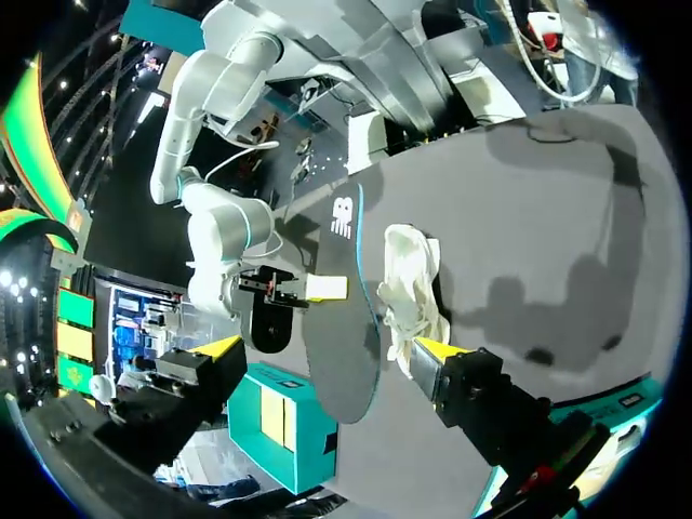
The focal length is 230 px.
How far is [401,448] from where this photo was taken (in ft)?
1.158

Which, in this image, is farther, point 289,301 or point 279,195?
point 279,195

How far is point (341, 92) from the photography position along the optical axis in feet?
3.270

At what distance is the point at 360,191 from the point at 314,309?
137mm

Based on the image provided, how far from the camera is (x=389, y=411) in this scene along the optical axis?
15.89 inches

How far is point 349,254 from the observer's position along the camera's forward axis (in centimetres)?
22.8

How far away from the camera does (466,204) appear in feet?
1.350

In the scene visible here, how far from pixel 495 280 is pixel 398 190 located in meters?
0.314

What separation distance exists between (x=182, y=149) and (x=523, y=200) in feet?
2.533

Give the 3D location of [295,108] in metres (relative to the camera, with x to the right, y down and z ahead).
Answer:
(-0.465, -1.641, 2.082)

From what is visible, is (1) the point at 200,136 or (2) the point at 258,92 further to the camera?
(1) the point at 200,136

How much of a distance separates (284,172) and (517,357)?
8.934 ft

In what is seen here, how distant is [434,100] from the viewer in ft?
2.120

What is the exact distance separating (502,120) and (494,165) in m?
0.437

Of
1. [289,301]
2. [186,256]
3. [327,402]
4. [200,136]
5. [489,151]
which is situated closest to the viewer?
[327,402]

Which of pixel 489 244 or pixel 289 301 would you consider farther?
pixel 489 244

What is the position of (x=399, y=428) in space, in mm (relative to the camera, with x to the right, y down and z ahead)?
(130, 360, 375)

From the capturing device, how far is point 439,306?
1.330ft

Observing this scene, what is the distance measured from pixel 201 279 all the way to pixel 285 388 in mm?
324

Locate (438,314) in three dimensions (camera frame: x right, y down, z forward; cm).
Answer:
(18.3, 10.1, 38.3)

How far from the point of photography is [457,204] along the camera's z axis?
16.75 inches

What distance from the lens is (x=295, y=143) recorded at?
102.04 inches

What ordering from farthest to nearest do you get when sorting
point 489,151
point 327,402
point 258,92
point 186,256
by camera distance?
point 186,256 > point 489,151 > point 258,92 > point 327,402
